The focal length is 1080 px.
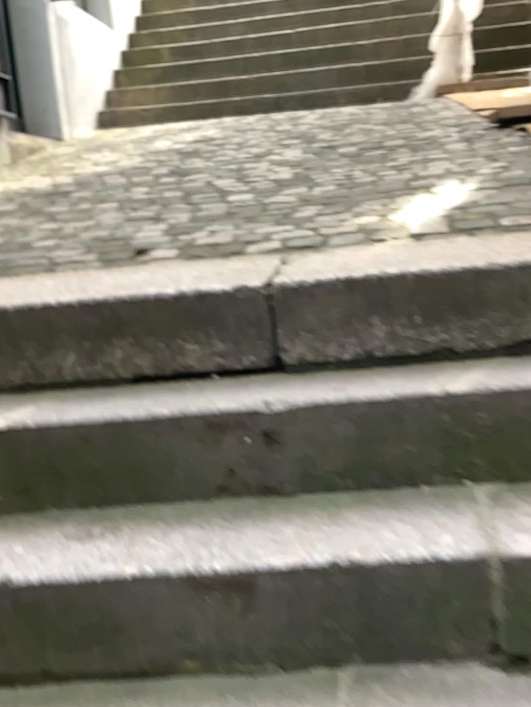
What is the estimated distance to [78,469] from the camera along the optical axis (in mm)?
1829

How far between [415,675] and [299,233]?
1.41m

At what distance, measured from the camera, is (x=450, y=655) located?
58.0 inches

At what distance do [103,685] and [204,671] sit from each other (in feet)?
0.50

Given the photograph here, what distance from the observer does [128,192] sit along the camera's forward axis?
358 centimetres

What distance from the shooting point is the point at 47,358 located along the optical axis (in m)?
2.07

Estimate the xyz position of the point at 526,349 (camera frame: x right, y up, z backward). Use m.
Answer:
(0.47, 0.01, -1.94)

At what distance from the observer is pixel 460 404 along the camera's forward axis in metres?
1.72

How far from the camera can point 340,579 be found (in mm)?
1491

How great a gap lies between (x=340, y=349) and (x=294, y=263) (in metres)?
0.37

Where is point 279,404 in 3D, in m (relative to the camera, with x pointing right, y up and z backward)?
(0.02, -0.08, -1.78)

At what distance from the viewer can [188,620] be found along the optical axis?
4.99 feet

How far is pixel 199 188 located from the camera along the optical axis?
3.51 metres

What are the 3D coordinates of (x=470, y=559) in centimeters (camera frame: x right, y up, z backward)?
(29, -29, -149)

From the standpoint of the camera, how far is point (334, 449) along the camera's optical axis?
1760 millimetres
